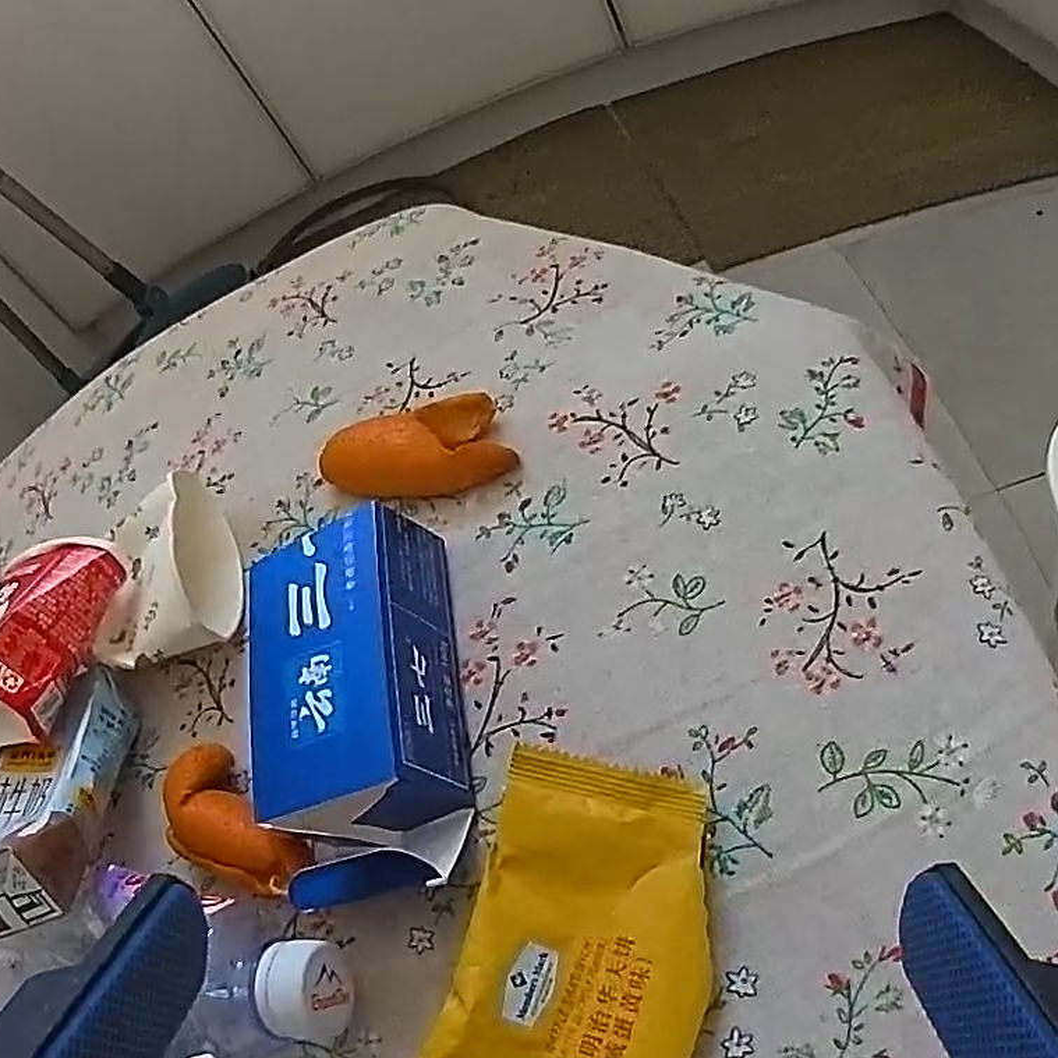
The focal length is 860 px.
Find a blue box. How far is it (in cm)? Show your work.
Position in the image: (349, 648)
Edge pixels: (249, 686), (458, 668)
Size in the image = √((458 - 249)² + (686 - 668)²) = 210 px
Physical size ≈ 7.2 cm
Depth = focal length · physical size / size in the image = 860 · 7.2 / 210 = 29.5 cm
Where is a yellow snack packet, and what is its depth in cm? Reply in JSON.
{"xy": [558, 1051], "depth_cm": 22.1}
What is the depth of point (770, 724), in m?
0.25
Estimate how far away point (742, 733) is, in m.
0.26
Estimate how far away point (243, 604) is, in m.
0.36
